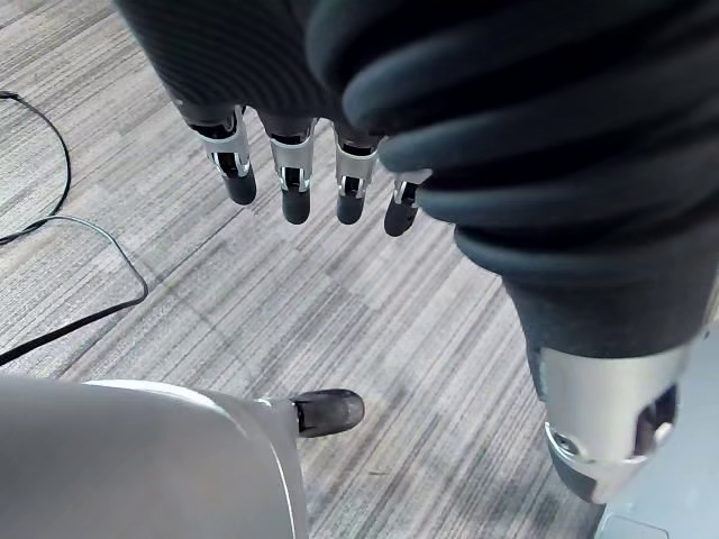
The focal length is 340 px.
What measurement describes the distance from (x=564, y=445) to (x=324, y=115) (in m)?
0.148

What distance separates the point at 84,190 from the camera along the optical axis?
0.601 meters

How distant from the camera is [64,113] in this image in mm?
641

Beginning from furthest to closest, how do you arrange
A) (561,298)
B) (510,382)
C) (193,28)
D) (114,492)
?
(510,382) > (114,492) > (561,298) > (193,28)

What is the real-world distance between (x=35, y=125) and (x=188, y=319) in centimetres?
48.4

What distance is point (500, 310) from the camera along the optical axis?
24.60 inches

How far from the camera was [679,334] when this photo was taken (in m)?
0.081

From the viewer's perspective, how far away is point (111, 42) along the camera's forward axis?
2.316 ft

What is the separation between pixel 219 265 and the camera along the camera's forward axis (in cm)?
59.2

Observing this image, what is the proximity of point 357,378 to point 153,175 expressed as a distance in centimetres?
52.2

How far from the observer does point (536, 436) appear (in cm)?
56.0

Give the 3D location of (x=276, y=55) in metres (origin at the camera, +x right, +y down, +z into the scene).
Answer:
(-0.015, -0.036, 0.054)

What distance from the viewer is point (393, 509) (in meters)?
0.507

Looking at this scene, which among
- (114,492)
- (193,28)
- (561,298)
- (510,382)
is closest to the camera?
(193,28)

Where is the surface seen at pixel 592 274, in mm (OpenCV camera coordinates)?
(33, -1, 50)

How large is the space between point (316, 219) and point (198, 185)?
0.225 metres

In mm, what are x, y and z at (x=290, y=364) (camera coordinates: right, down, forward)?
(-128, 139, 556)

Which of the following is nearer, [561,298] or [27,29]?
[561,298]

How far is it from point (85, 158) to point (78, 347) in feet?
1.127

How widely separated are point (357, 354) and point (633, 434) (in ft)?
1.565

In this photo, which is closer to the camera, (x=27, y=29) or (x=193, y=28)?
(x=193, y=28)

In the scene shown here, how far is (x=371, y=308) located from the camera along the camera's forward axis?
0.601 metres

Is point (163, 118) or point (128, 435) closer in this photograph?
point (128, 435)
